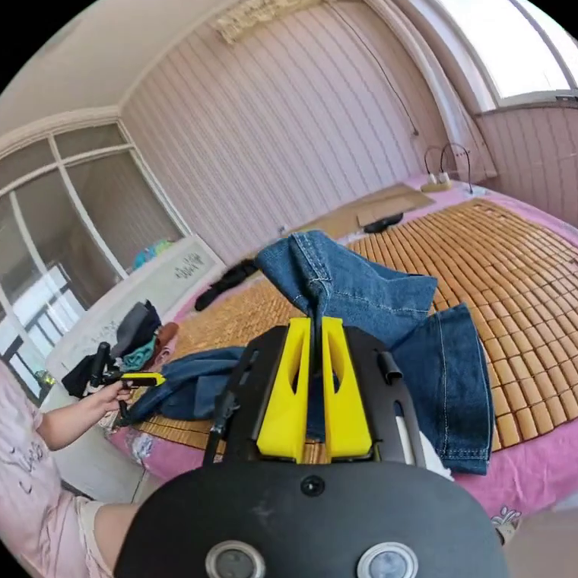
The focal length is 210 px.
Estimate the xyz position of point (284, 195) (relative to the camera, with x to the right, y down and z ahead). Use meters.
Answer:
(-0.053, -0.878, 1.929)

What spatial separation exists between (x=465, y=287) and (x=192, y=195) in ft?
8.142

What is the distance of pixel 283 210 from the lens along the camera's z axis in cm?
200.9

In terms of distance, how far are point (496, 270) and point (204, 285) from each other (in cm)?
216.5

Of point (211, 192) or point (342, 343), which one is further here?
point (211, 192)

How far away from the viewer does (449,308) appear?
0.298 meters

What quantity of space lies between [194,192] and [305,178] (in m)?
1.190

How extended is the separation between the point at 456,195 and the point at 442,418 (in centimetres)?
101.8

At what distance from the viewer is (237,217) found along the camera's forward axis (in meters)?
2.155

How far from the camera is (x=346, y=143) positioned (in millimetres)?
1552

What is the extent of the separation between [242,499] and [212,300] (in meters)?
1.502

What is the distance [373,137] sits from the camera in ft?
4.800

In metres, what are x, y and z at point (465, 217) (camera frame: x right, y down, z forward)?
(0.590, -0.271, 0.552)

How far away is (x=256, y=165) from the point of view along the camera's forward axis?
1.831 m

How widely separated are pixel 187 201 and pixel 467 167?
103.72 inches

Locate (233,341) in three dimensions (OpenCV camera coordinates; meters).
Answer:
(-0.203, 0.183, 0.745)

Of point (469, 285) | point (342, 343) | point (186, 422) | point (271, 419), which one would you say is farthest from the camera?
point (186, 422)

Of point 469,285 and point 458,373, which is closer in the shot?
point 458,373

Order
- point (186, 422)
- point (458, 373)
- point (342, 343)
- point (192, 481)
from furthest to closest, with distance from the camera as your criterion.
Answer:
point (186, 422) > point (458, 373) > point (342, 343) > point (192, 481)

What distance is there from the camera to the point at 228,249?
2375 mm

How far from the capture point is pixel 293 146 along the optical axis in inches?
65.85

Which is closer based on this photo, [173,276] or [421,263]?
[421,263]

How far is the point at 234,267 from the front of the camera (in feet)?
5.073
